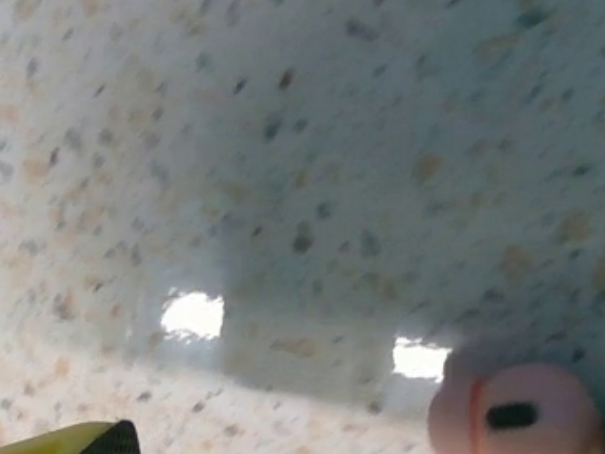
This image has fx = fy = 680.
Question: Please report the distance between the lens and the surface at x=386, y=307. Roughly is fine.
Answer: It's about 10 cm away.

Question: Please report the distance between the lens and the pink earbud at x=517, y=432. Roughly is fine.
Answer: It's about 8 cm away.

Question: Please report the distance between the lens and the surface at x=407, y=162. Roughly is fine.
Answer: It's about 9 cm away.

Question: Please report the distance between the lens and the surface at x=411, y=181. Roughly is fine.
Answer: It's about 9 cm away.

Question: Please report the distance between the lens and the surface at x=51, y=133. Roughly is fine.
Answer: It's about 11 cm away.

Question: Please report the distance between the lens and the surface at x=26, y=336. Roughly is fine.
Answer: It's about 12 cm away.

